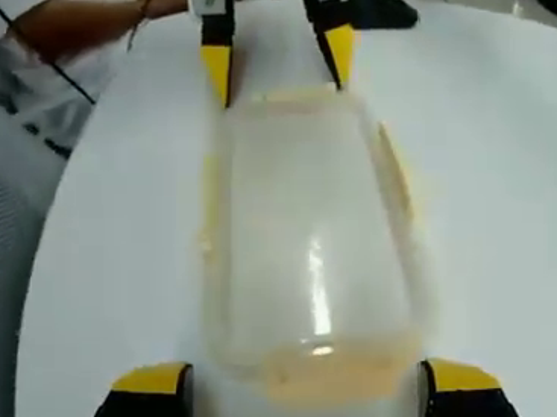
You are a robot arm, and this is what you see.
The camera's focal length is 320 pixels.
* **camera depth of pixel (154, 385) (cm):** 8.6
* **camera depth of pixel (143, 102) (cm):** 25.9
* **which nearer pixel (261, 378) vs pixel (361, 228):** pixel (261, 378)
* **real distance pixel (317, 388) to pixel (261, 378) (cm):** 2.6
